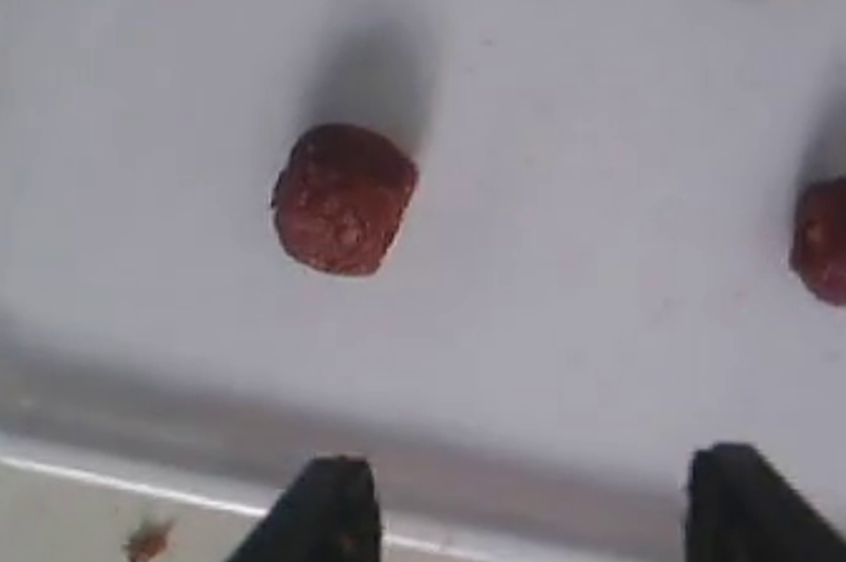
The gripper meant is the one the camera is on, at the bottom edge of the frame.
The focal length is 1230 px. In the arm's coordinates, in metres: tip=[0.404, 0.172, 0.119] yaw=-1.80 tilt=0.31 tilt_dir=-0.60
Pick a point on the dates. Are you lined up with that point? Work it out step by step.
Dates: pixel (345, 201)
Where the gripper would land: (431, 316)
Error right in the image ≈ -0.018 m
Error up in the image ≈ 0.025 m
Image right, in the arm's axes = (cos(yaw), sin(yaw)) = (cos(-1.80), sin(-1.80)) = (-0.227, -0.974)
Image up, in the arm's axes = (-sin(yaw), cos(yaw)) = (0.974, -0.227)
Move = error right · image right + error up · image up = -0.018 · (-0.227, -0.974) + 0.025 · (0.974, -0.227) = (0.028, 0.012) m
Target = tip + move = (0.404, 0.172) + (0.028, 0.012) = (0.432, 0.184) m
Distance to move = √(0.028² + 0.012²) = 0.030 m
Lined up (within 0.02 m)? 0.030 ≥ 0.02, so no
